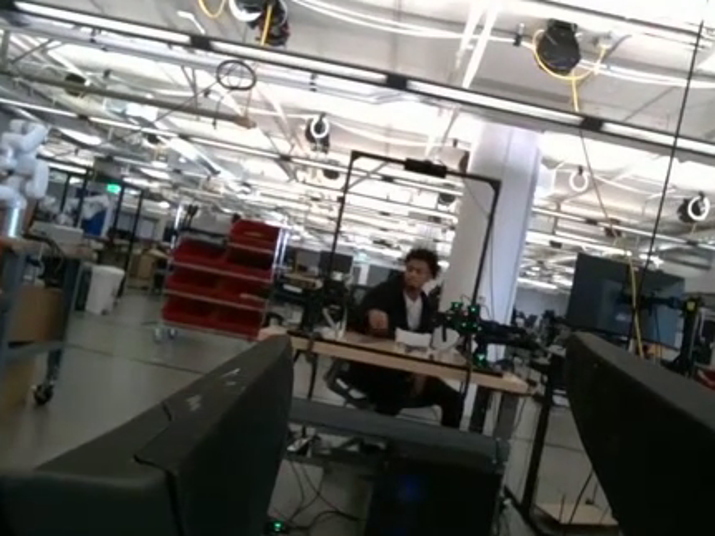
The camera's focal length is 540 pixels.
Q1. At what distance from the camera does the surface at column 669, row 316 appear? (in m) Roughly is fine. Leave out the unit.
A1. 2.6

Q2. Tell me how far into the scene the surface at column 586, row 224 sits, measured from the camera. (in m) Roughly is fine. Leave out the unit.
A2. 5.7

Q3. Which is the closer of the two, the surface at column 420, row 467 or the surface at column 15, row 150?
A3. surface at column 420, row 467

Q4. Which has the lower depth value, the surface at column 349, row 331 or the surface at column 518, row 97?
A4. surface at column 349, row 331

Q5. Along the viewing direction, how far away is the surface at column 622, row 268? (in m) Roughly is fine. Leave out the unit.
A5. 2.6

